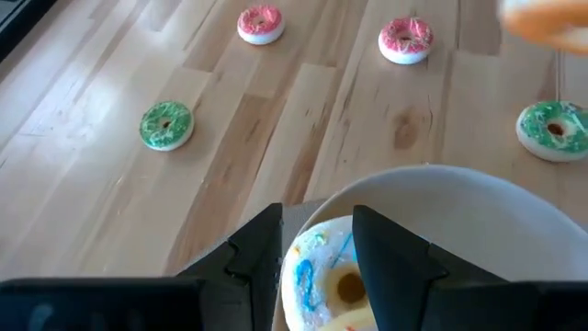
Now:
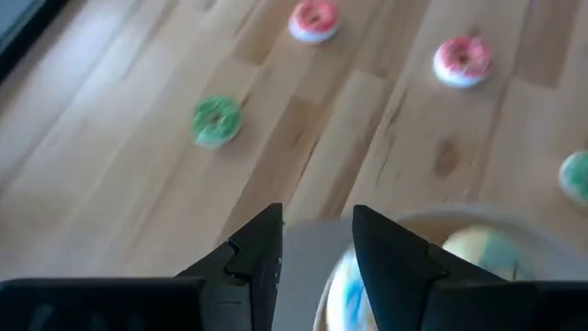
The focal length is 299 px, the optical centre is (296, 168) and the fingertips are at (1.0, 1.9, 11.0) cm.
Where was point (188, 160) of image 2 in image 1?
[141, 166]
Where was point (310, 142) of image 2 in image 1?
[266, 134]
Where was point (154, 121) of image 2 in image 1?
[105, 136]
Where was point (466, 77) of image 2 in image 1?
[410, 54]
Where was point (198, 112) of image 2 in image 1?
[148, 118]
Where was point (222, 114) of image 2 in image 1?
[172, 118]
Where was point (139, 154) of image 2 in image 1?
[89, 169]
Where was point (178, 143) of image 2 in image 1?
[129, 151]
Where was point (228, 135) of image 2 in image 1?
[181, 138]
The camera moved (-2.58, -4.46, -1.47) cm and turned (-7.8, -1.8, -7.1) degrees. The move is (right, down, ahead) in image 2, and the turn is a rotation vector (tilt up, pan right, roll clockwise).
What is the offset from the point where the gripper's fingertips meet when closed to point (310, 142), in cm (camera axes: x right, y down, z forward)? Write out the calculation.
Match in image 1: (266, 134)
Lens distortion: small
Corrected for the turn = (266, 134) rotated by (7.8, 1.8, 7.1) degrees = (282, 89)
Parallax in y = 89 - 142 = -53 px
Pixels from centre = 89 - 168 = -79 px
Depth = (focal length · move down - pixels from centre · move ahead) / parallax = (299 · (-4.46) - (-79) · (-1.47)) / (-53) = (-1333.54 - 116.13) / (-53) = -1449.67 / (-53) = 27.4 cm
Right of the camera = (x - centre x) · depth / focal length = (310 - 296) · 27.4 / 299 = 1.3 cm
Down from the camera = (y - centre y) · depth / focal length = (142 - 168) · 27.4 / 299 = -2.4 cm
Offset = (right, down, depth) - fingertips = (1.3, -2.4, 27.4) - (1.0, 1.9, 11.0) = (0.3, -4.3, 16.4) cm
If I closed now, would that point be between the fingertips? no
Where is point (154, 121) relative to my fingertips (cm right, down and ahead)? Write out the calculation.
Match in image 1: (105, 136)
Lens distortion: small
Corrected for the turn = (105, 136) rotated by (7.8, 1.8, 7.1) degrees = (121, 72)
Parallax in y = 72 - 121 = -49 px
Pixels from centre = 72 - 168 = -96 px
Depth = (focal length · move down - pixels from centre · move ahead) / parallax = (299 · (-4.46) - (-96) · (-1.47)) / (-49) = (-1333.54 - 141.12) / (-49) = -1474.66 / (-49) = 30.1 cm
Right of the camera = (x - centre x) · depth / focal length = (154 - 296) · 30.1 / 299 = -14.3 cm
Down from the camera = (y - centre y) · depth / focal length = (121 - 168) · 30.1 / 299 = -4.7 cm
Offset = (right, down, depth) - fingertips = (-14.3, -4.7, 30.1) - (1.0, 1.9, 11.0) = (-15.3, -6.6, 19.1) cm
If I closed now, would that point be between the fingertips? no
